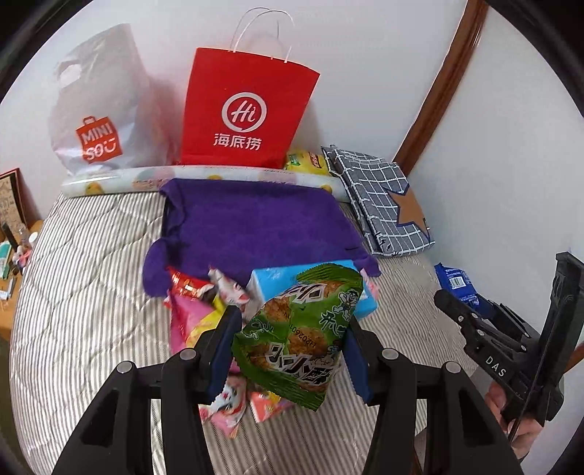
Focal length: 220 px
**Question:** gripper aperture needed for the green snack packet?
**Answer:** 1.7 in

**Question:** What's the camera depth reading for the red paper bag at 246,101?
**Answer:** 13.3 in

